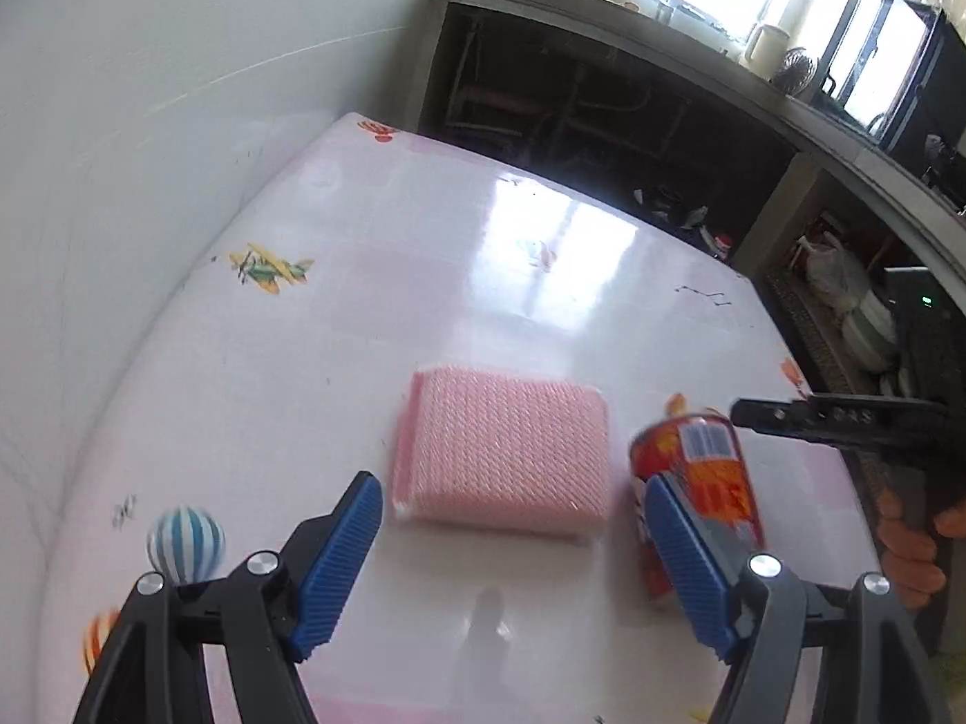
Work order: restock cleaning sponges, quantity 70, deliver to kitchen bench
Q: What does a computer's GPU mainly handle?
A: Graphics and parallel computation
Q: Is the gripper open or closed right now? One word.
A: Open
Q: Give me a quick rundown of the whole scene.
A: A two-fingered gripper with blue pads is over a glossy, pale surface printed with small colourful pictures. A pink textured block and a can sit in front of it. There's a bright window and a cluttered counter in the background, and part of a hand shows at the right edge.
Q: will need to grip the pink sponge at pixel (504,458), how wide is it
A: 10.6cm
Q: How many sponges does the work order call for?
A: 70 sponges
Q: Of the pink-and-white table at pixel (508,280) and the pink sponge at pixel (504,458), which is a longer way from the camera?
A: The pink-and-white table
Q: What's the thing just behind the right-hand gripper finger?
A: It's a red and orange can with a barcode on its side.
